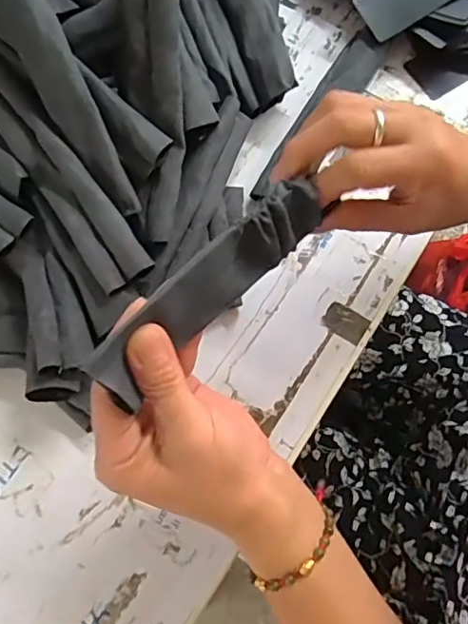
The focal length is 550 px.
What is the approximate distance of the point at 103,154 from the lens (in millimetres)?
375

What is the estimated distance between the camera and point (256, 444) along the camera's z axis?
31.2 centimetres

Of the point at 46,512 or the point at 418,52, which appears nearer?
the point at 46,512

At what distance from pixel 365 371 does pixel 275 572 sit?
0.285 metres

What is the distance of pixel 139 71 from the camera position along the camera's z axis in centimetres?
37.4

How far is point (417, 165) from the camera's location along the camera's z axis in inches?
10.57

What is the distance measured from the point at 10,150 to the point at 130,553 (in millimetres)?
280

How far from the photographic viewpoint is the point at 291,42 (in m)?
0.471

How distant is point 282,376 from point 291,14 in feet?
1.076

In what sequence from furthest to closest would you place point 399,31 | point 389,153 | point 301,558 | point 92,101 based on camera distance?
point 399,31 → point 92,101 → point 301,558 → point 389,153

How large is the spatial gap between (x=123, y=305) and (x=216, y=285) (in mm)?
110

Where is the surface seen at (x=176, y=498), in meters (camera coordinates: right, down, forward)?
(-0.026, 0.090, 0.283)

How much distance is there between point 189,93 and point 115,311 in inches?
6.40

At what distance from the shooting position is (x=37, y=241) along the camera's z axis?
15.68 inches

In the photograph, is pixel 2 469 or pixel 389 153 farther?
pixel 2 469

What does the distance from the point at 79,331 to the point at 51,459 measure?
0.094 meters

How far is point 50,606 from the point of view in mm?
376

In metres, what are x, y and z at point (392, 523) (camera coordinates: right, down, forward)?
(0.138, 0.177, 0.474)

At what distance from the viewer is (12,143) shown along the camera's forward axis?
385mm

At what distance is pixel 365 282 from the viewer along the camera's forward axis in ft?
1.336

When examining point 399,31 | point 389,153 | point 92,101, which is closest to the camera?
point 389,153

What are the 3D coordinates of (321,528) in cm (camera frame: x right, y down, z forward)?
(5.3, 12.2, 32.4)

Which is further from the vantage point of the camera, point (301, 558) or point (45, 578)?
point (45, 578)
